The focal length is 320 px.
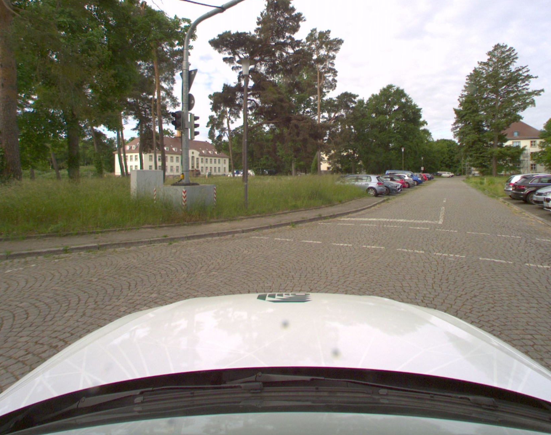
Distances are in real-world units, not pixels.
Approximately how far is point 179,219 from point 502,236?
8.55 meters

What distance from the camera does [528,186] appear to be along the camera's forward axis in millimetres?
15614

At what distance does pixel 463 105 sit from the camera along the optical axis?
72424 mm

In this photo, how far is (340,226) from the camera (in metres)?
9.66

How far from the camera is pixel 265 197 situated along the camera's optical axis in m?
12.3

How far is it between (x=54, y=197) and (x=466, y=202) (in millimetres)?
17917

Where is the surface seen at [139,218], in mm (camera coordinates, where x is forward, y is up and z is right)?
(9321, 9, -3865)

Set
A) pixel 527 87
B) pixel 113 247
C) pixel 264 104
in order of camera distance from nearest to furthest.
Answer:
pixel 113 247, pixel 264 104, pixel 527 87

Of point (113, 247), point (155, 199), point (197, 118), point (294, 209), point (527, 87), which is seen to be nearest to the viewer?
point (113, 247)

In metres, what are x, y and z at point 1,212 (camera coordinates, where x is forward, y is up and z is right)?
(8.09, 0.14, -6.74)

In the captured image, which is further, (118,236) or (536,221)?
(536,221)

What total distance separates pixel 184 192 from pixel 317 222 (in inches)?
173

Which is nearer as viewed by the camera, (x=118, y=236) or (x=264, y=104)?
(x=118, y=236)

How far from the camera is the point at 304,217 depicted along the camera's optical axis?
11.1 m

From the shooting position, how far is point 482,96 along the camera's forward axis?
67726 millimetres

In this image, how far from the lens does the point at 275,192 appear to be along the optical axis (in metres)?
12.9

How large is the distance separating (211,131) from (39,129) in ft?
179

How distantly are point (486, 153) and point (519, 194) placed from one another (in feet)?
218

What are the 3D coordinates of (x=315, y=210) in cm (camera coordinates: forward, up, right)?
(1322, 33, 161)

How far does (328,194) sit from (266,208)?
15.3 ft

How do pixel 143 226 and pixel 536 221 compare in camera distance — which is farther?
pixel 536 221

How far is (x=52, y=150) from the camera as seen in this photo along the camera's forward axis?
2004cm

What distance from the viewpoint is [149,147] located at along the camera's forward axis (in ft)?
194
